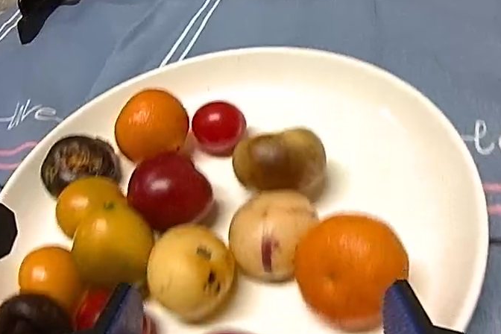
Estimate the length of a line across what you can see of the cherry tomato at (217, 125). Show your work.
Physical size ≈ 3.0 cm
Edges: (202, 149), (232, 104)
Size in pixels = √((232 - 202)² + (149 - 104)²) = 54 px
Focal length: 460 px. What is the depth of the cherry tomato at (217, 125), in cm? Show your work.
Depth = focal length × physical size / size in pixels = 460 × 3.0 / 54 = 25.6 cm
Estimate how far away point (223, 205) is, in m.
0.244
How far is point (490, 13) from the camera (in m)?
0.332
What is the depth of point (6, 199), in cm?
23.8
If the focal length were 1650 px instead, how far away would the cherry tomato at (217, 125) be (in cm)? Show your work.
Depth = focal length × physical size / size in pixels = 1650 × 3.0 / 54 = 91.7 cm
